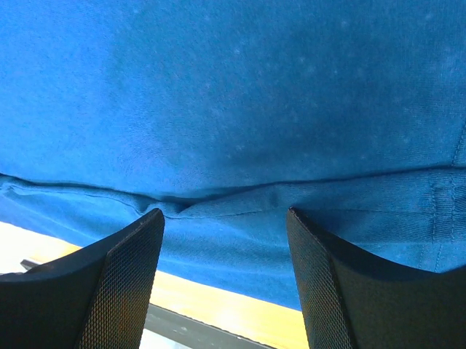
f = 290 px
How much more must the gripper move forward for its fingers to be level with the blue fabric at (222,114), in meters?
It's 0.025 meters.
